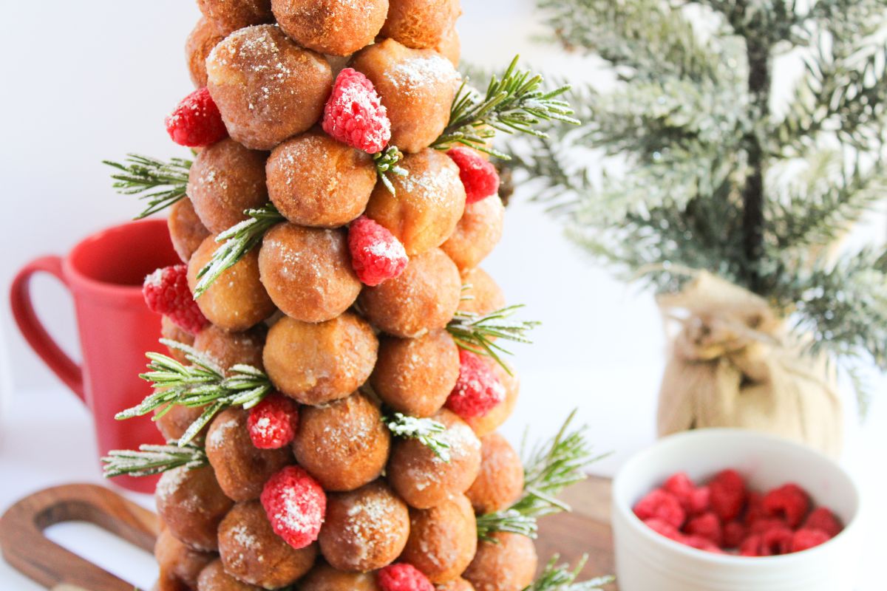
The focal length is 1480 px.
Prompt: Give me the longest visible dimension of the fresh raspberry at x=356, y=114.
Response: Roughly 2.5 centimetres.

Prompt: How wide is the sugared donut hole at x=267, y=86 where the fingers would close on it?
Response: Roughly 3.5 centimetres.

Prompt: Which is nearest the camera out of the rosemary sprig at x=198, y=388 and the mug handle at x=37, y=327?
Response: The rosemary sprig.

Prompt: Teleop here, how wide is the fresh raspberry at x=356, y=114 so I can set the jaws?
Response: Roughly 1.8 centimetres.

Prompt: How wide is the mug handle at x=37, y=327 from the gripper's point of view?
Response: Roughly 2.9 centimetres.

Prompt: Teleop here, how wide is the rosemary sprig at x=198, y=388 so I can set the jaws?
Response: Roughly 2.4 centimetres.

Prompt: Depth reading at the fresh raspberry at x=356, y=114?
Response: Roughly 41.1 centimetres.

